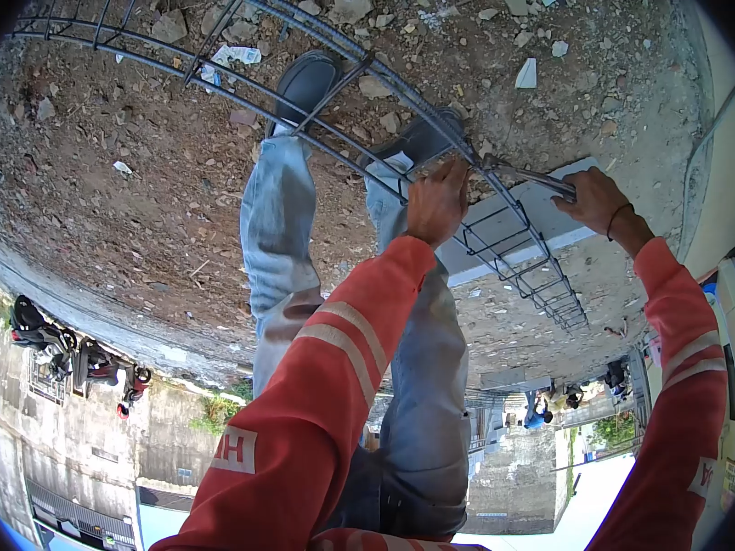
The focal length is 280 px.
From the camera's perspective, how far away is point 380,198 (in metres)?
0.58

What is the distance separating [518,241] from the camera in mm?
653

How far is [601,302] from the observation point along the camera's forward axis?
4.871ft

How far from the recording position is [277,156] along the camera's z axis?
47.6cm

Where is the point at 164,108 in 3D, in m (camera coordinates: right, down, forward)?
(-0.494, -0.413, 0.466)

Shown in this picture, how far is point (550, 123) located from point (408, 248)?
0.57m

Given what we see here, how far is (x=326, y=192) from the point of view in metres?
0.78

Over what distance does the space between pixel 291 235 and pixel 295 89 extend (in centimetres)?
28.8

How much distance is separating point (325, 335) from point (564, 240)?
2.311 ft

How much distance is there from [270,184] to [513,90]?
566mm

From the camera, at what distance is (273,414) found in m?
0.19

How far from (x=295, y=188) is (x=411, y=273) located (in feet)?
0.94

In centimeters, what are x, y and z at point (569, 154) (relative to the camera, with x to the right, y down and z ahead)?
(58.2, -34.9, 60.3)

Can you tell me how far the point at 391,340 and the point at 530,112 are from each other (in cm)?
63.5

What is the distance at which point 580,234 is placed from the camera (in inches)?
24.38

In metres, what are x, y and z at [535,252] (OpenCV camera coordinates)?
(0.469, -0.066, 0.686)

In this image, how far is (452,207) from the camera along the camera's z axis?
36.4cm

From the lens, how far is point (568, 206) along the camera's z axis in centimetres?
33.5
